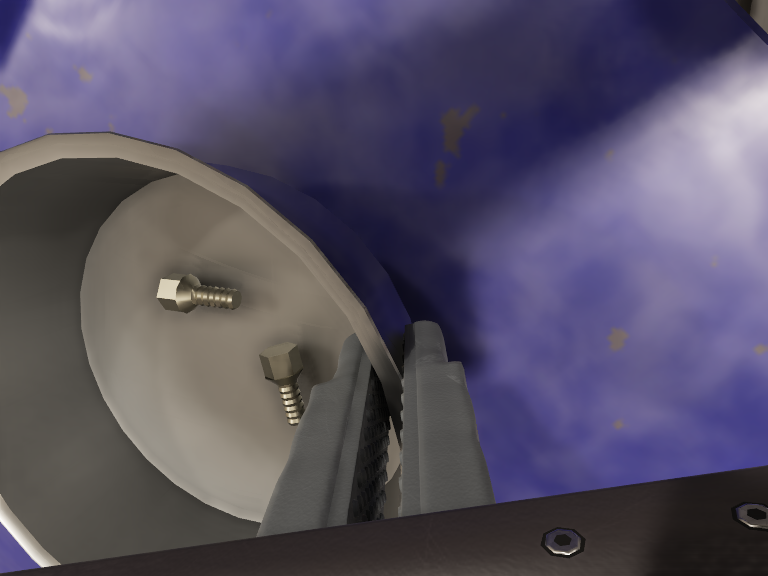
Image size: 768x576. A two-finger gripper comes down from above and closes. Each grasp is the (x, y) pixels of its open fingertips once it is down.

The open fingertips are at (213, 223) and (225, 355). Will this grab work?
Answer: Yes

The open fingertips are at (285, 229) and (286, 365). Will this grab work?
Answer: No

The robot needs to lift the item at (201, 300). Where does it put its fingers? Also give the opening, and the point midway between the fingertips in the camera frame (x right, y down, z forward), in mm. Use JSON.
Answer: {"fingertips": [[206, 244], [216, 334]], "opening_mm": 37, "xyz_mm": [-67, 1, 219]}

